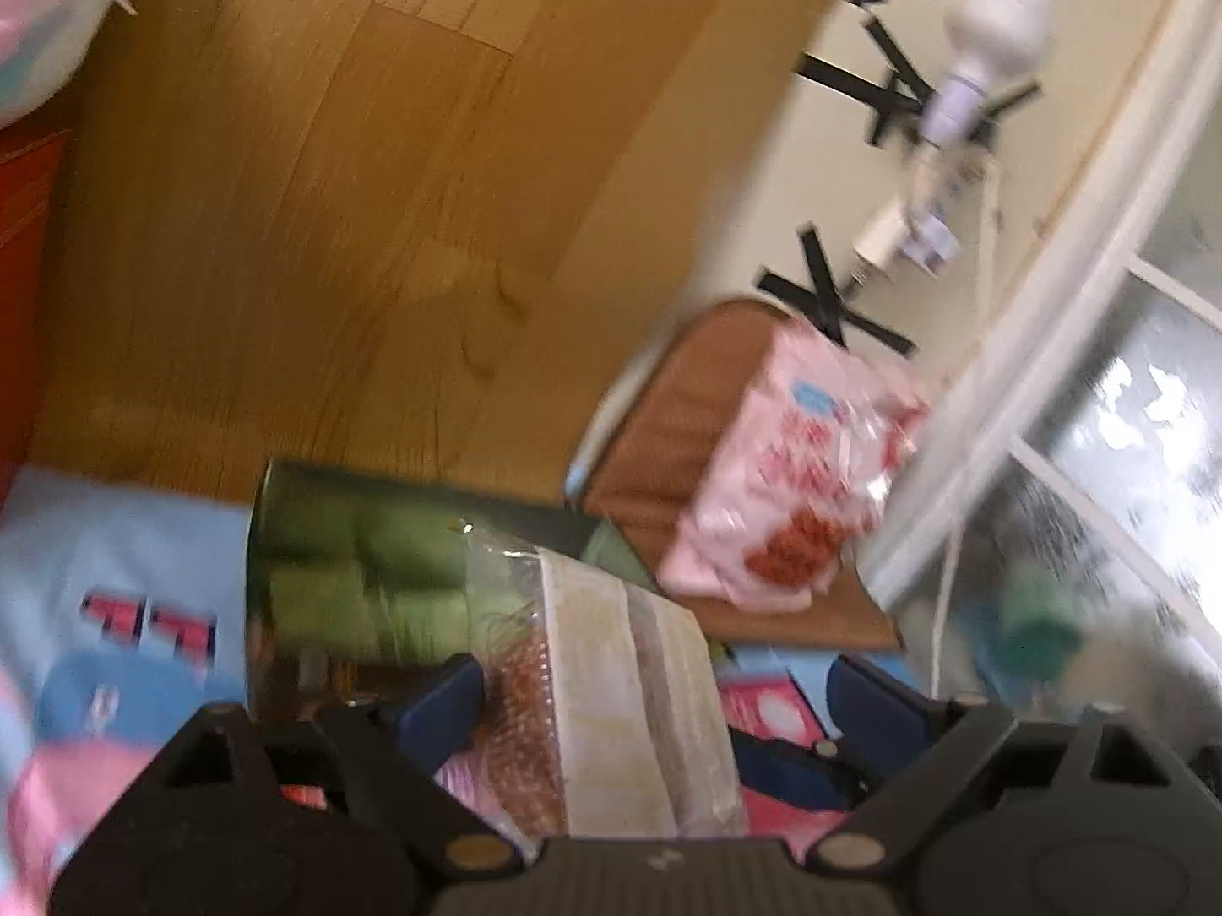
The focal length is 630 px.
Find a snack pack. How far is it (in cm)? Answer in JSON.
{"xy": [815, 446], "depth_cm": 45.1}
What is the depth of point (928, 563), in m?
0.714
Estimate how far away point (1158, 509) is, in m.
0.506
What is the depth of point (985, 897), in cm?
5.0
